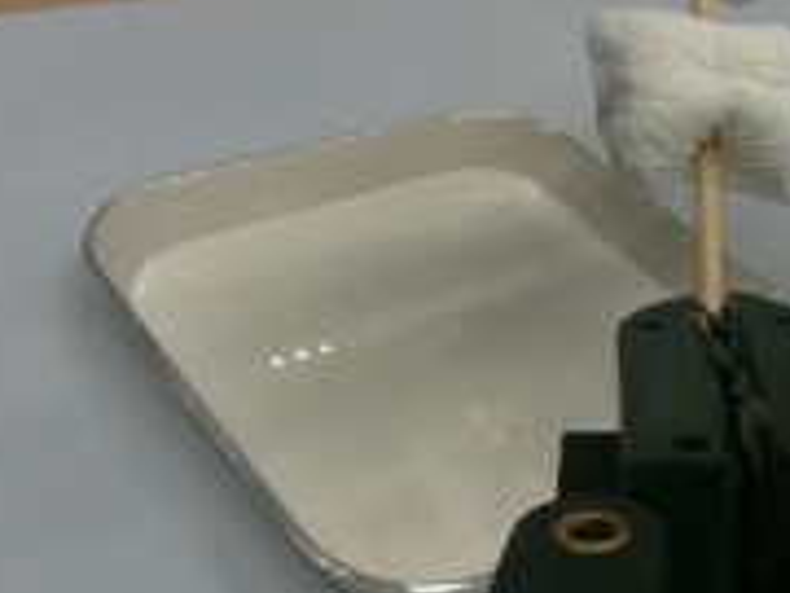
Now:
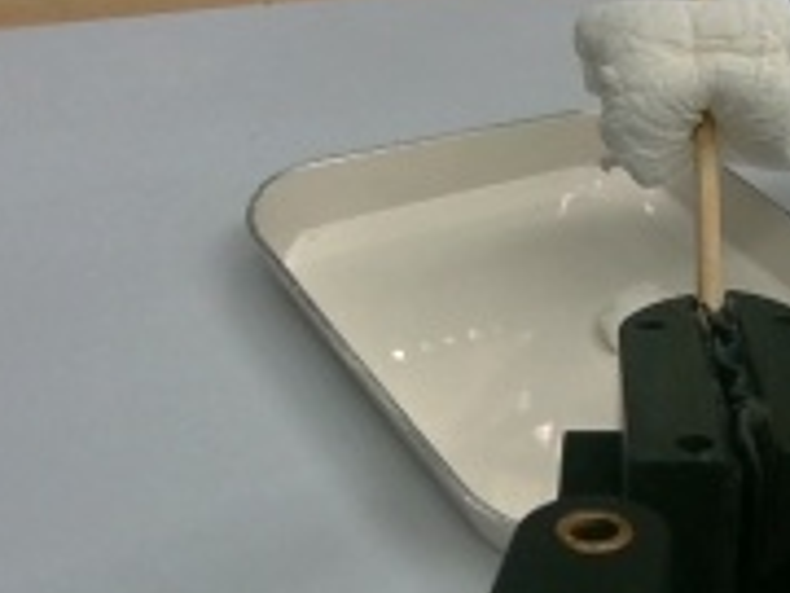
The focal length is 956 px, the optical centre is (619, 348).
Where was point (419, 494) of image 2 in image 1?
[266, 541]
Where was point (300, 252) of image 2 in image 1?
[147, 278]
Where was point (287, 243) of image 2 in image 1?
[132, 270]
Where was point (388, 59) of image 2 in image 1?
[260, 59]
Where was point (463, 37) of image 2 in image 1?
[343, 32]
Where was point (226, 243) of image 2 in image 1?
[59, 274]
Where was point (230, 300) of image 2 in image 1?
[69, 335]
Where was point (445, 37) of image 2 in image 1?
[324, 33]
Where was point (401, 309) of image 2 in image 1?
[257, 337]
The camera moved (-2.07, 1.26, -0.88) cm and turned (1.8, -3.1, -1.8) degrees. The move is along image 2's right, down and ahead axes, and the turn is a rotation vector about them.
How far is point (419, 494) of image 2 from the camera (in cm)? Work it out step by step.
Same point in image 1: (266, 541)
Lens distortion: small
With the camera's turn undone = (266, 541) rotated by (-1.8, 3.1, 1.8) degrees = (315, 558)
Parallax in x = 315 - 419 = -104 px
Pixels from centre = 315 - 619 = -304 px
Depth = (focal length × move right - pixels from centre × move ahead) / parallax = (956 × (-2.07) - (-304) × (-0.88)) / (-104) = (-1978.92 - 267.52) / (-104) = -2246.44 / (-104) = 21.6 cm
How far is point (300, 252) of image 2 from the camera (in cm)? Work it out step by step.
Same point in image 1: (147, 278)
Lens distortion: small
With the camera's turn undone = (147, 278) rotated by (-1.8, 3.1, 1.8) degrees = (212, 296)
Parallax in x = 212 - 300 = -88 px
Pixels from centre = 212 - 619 = -407 px
Depth = (focal length × move right - pixels from centre × move ahead) / parallax = (956 × (-2.07) - (-407) × (-0.88)) / (-88) = (-1978.92 - 358.16) / (-88) = -2337.08 / (-88) = 26.6 cm
